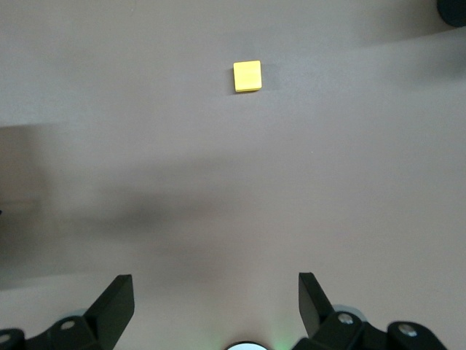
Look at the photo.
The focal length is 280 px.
the block near (247, 76) lateral side relative to the gripper: right
TCP to the block near (247, 76) along tool axis: 37.6 centimeters
wrist frame vert delta from the gripper's centerline to the block near (247, 76): up: 19.9 centimeters
